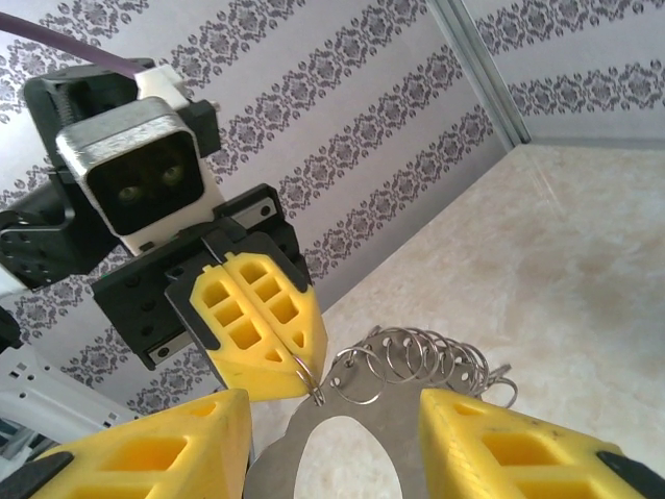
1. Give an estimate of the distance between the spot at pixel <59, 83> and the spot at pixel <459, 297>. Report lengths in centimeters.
Somewhere around 51.3 centimeters.
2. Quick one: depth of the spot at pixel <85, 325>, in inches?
Maybe 28.5 inches.
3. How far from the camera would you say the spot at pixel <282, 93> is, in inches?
28.2 inches or so.
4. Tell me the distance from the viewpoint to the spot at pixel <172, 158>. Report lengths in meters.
About 0.155 meters.
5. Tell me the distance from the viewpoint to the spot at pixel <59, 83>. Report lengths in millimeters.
The depth is 204 millimeters.
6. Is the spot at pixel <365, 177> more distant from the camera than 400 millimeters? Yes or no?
Yes
